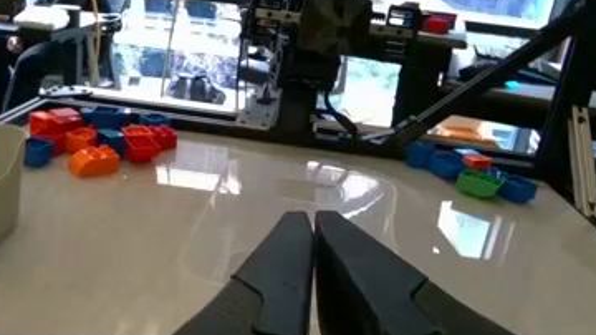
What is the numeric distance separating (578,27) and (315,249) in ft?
2.458

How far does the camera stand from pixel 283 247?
8.7 centimetres

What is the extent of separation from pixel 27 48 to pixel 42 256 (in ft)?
6.952

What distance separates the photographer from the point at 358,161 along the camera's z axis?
735mm

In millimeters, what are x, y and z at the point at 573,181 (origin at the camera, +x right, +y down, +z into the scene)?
(355, 18, 729)

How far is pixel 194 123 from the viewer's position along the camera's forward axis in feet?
2.483

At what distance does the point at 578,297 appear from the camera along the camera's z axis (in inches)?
19.07

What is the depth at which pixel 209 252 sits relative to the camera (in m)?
0.459

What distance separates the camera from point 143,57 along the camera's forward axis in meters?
3.388

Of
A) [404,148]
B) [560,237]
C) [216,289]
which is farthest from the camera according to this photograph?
[404,148]

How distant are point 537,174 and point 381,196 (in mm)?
278

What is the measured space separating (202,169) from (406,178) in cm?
25.9

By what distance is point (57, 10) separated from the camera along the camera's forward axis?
2095mm

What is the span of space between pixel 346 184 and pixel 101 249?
1.023 feet

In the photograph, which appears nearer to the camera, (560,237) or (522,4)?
(560,237)

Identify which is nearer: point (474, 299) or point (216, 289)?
point (216, 289)

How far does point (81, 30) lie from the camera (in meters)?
2.197

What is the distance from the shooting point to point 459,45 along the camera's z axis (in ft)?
3.464

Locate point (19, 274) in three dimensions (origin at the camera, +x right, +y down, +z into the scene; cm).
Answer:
(-21.0, 8.1, 38.8)

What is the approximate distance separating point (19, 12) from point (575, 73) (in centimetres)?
213.1

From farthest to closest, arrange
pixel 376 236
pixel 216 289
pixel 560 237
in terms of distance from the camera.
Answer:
1. pixel 560 237
2. pixel 376 236
3. pixel 216 289

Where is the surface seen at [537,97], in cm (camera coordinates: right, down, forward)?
(40.8, -12.2, 95.5)
